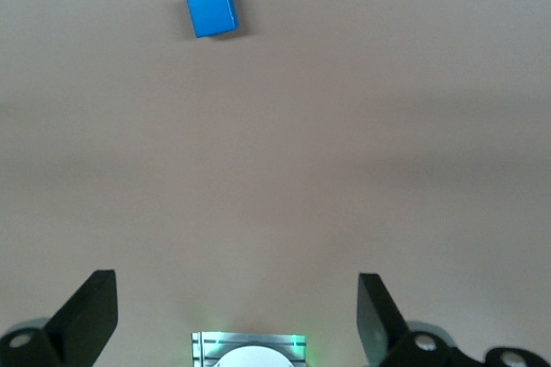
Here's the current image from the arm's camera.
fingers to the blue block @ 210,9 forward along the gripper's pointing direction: 348 millimeters.
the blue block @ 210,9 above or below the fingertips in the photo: Above.
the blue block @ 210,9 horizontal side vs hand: Left.
